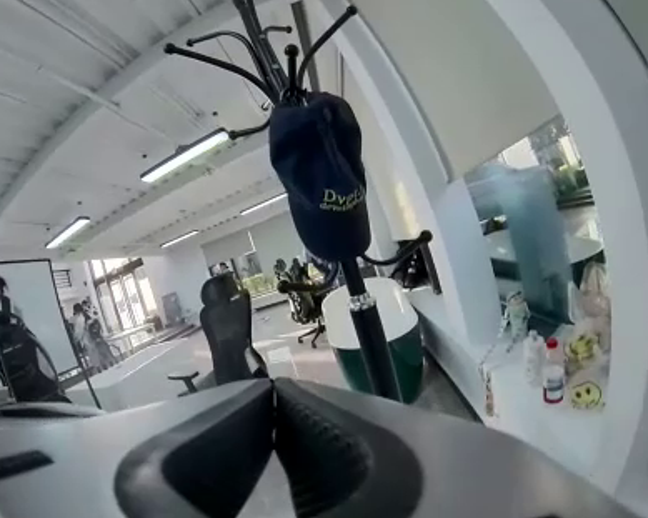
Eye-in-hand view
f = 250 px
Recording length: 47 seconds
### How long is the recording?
47 seconds

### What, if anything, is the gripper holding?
Nothing

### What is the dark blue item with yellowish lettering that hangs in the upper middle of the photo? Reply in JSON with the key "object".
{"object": "cap"}

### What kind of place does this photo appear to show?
It shows a bright indoor office with white walls and ceiling lights.

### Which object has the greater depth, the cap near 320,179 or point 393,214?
Point 393,214.

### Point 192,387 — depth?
1.35m, roughly.

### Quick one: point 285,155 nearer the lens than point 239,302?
yes

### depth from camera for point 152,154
Around 2.54m.

